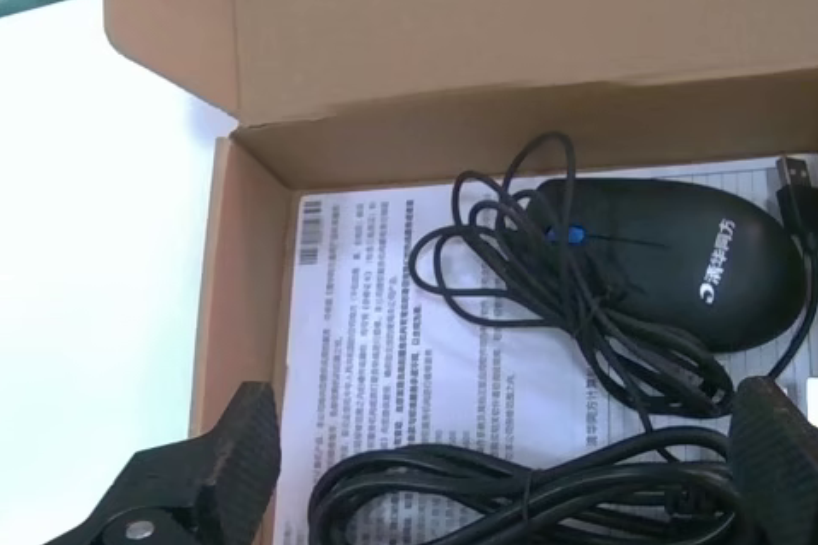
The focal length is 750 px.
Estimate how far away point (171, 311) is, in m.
0.353
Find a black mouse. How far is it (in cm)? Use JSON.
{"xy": [697, 257], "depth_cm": 25.7}
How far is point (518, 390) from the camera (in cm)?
29.8
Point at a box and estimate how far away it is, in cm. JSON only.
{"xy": [391, 57], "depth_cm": 26.8}
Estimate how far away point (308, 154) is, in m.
0.303
